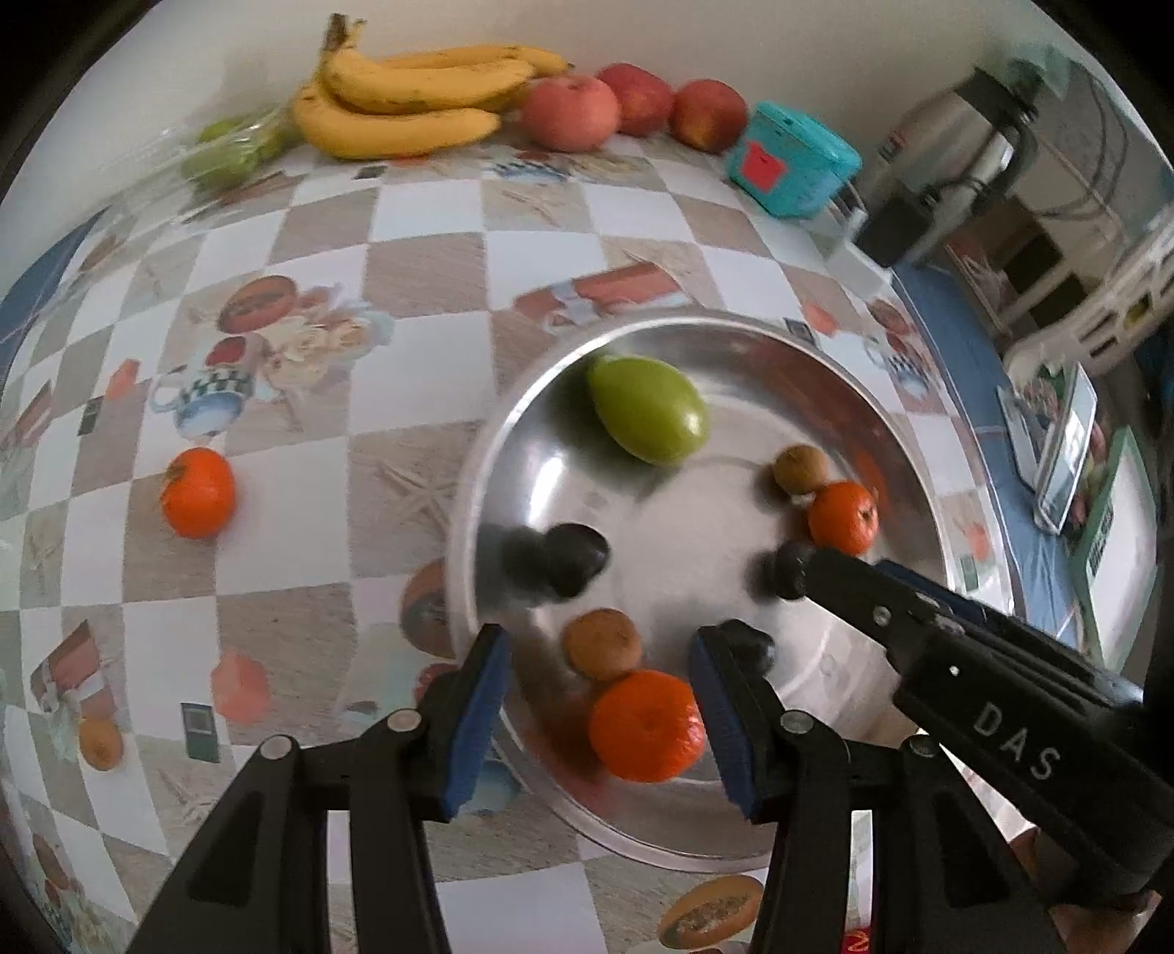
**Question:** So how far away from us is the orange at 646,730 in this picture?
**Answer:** 13.1 centimeters

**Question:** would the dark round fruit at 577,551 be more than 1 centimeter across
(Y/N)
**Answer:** Y

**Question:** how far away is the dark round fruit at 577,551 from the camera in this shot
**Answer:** 15.7 centimeters

